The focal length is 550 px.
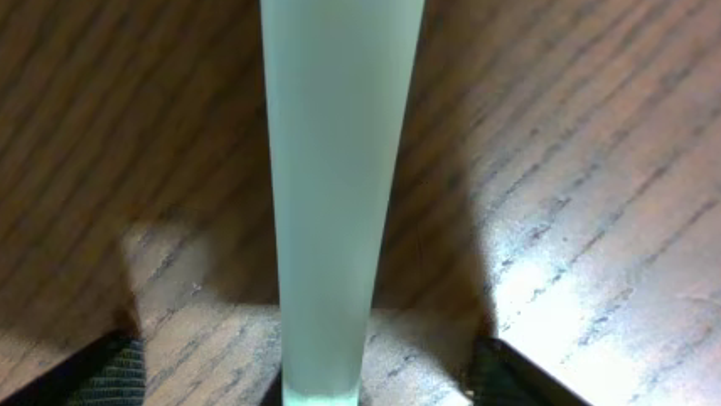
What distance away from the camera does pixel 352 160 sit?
0.076 metres

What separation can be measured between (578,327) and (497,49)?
0.165ft

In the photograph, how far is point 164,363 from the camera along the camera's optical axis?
9.5 cm

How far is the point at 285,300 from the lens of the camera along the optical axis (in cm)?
8.7

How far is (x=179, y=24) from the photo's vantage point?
0.071 metres

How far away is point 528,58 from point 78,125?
6.5cm

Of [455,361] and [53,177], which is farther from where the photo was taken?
[455,361]

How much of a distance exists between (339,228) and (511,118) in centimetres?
3.0

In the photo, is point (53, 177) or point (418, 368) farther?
point (418, 368)

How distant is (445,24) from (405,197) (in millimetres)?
26

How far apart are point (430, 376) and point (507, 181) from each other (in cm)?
3.8

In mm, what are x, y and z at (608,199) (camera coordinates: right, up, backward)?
(38, 1, -88)

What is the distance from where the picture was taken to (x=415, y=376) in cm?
9.9

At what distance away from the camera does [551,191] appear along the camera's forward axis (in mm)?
87

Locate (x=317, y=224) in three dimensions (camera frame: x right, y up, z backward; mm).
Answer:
(-6, -3, -80)

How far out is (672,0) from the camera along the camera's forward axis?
7.7 centimetres

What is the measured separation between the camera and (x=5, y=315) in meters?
0.088

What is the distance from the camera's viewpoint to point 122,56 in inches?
2.84

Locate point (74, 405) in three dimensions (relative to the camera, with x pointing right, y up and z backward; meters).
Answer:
(-0.040, -0.028, -0.074)
